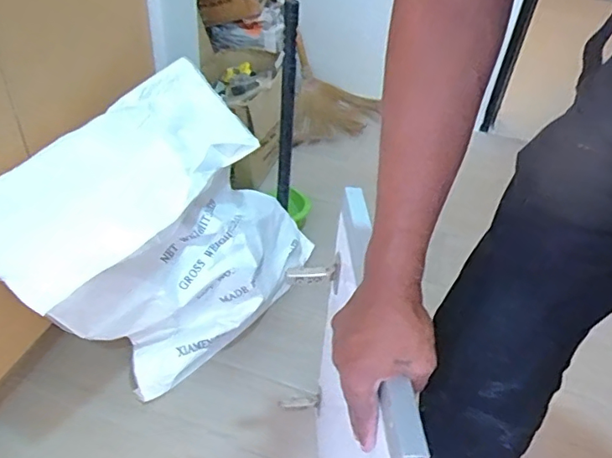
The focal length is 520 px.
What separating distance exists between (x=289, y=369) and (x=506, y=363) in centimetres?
55.6

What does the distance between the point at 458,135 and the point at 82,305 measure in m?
0.696

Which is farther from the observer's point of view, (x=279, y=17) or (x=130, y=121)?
(x=279, y=17)

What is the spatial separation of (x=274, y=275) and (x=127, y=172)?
413 millimetres

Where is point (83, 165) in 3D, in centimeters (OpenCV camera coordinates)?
(-33.8, -9.7, 78.3)

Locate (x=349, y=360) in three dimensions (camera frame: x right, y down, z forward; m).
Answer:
(0.037, 0.114, 0.452)

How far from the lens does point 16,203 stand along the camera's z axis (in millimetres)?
700

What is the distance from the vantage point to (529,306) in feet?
1.651

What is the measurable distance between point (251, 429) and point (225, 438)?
0.051 metres

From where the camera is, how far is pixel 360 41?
1.785 meters

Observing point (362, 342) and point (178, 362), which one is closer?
point (362, 342)

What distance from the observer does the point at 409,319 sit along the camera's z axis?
1.414 ft

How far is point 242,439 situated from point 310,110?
3.792 feet

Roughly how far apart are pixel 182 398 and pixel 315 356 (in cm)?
27.2

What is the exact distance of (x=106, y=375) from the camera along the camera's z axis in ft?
3.294

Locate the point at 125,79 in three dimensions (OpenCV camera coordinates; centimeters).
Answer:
(-34.6, -28.6, 99.7)

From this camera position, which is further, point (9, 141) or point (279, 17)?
point (279, 17)

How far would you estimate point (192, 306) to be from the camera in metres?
1.010

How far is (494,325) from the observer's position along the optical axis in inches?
20.51

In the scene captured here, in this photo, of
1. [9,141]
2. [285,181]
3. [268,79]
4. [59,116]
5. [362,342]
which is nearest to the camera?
[362,342]

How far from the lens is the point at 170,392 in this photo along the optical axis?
3.234 ft

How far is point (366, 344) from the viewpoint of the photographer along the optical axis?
44.0 centimetres

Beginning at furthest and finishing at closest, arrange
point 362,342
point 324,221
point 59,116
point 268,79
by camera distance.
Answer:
point 324,221, point 268,79, point 59,116, point 362,342
